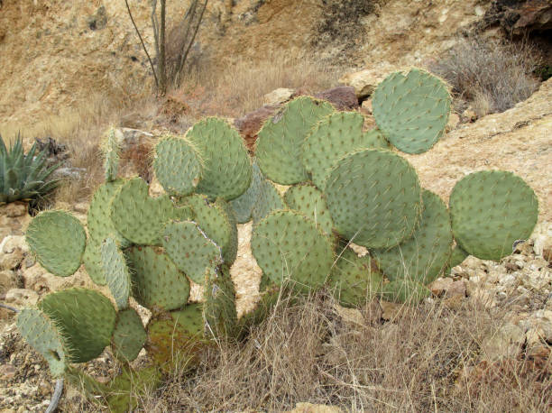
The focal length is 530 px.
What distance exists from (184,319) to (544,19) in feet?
18.2

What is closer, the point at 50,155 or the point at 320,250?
the point at 320,250

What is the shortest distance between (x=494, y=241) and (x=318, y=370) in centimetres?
90

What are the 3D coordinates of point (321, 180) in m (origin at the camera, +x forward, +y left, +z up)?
(2.43, -0.21, 0.12)

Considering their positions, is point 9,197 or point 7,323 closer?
point 7,323

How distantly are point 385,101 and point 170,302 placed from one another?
1.28 m

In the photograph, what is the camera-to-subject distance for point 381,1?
7.93 metres

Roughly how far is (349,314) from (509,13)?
5403mm

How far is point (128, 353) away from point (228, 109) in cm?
458

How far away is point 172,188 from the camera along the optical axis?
2311 millimetres

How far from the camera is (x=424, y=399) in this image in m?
1.85

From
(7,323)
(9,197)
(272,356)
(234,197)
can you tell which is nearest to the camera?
(272,356)

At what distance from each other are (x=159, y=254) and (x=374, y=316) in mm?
938

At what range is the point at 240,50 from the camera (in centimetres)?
844

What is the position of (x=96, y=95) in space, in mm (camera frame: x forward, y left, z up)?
(7980, 2676, 1665)

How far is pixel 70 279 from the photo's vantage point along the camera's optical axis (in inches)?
143

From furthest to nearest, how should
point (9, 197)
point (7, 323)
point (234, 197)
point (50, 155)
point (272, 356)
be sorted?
point (50, 155), point (9, 197), point (7, 323), point (234, 197), point (272, 356)

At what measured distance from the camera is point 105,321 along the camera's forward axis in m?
2.17

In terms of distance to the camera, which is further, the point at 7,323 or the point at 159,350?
the point at 7,323

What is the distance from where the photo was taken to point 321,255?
2154 millimetres

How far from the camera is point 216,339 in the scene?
2.05m

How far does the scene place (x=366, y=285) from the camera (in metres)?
2.30

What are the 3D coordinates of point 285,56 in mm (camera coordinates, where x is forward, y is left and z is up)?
(8258, -146, 2322)
